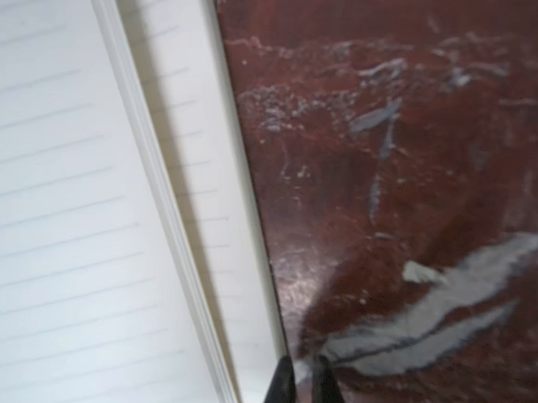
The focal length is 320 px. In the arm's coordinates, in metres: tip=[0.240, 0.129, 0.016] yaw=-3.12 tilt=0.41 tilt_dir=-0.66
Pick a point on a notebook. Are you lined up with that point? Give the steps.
Notebook: at (54, 200)
Spot straight below the gripper: (309, 358)
Offset right in the image ≈ -0.072 m
Offset up in the image ≈ 0.047 m
Image right, in the arm's axes = (cos(yaw), sin(yaw)) = (cos(-3.12), sin(-3.12)) = (-1.000, -0.022)
Image up, in the arm's axes = (-sin(yaw), cos(yaw)) = (0.022, -1.000)
Move = offset right · image right + offset up · image up = -0.072 · (-1.000, -0.022) + 0.047 · (0.022, -1.000) = (0.073, -0.045) m
New position = tip + move = (0.240, 0.129) + (0.073, -0.045) = (0.313, 0.084) m
Length of the move = √(0.073² + (-0.045)²) = 0.086 m
Lined up (within 0.02 m)? 0.086 ≥ 0.02, so no
